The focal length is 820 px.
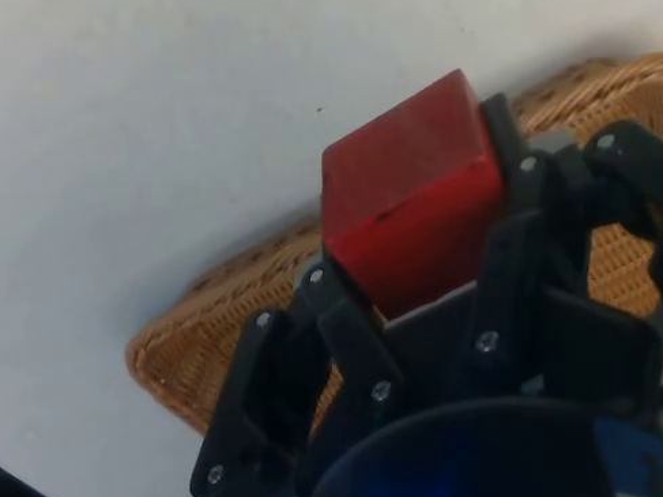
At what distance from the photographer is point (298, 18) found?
1.523 feet

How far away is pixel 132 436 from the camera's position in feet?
2.24

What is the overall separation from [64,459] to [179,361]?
198 mm

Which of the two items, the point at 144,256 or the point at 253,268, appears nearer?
the point at 253,268

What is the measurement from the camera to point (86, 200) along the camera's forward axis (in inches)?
20.96

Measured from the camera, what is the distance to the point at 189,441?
2.275 ft

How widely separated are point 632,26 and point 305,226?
8.89 inches

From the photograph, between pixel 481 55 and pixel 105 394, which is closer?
pixel 481 55

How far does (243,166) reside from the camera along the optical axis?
0.52m

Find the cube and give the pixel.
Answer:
(411,211)

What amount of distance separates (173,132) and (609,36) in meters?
0.26

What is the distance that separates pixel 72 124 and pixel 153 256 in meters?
0.11

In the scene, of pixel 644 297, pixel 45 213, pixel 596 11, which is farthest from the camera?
pixel 644 297

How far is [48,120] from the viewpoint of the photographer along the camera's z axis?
1.625ft

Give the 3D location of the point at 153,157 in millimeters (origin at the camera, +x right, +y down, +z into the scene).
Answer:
(-110, -56, 515)

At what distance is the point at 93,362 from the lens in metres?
0.63

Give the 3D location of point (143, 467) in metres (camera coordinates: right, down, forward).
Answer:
(-0.163, 0.190, 0.711)

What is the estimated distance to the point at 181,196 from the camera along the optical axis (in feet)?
1.75
